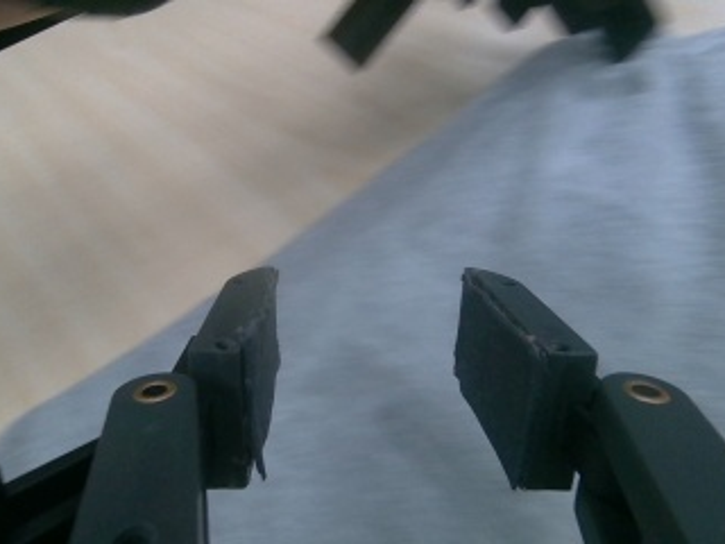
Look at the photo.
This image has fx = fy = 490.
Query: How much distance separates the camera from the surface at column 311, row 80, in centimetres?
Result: The depth is 28.6 centimetres.
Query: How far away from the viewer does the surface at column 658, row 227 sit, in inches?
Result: That's 8.2 inches.
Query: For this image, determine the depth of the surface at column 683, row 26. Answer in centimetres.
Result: Its depth is about 29.2 centimetres.
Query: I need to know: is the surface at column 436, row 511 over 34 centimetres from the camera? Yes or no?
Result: No
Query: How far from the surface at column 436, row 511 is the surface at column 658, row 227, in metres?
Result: Looks like 0.145 metres.
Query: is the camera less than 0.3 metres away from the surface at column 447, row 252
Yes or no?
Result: Yes
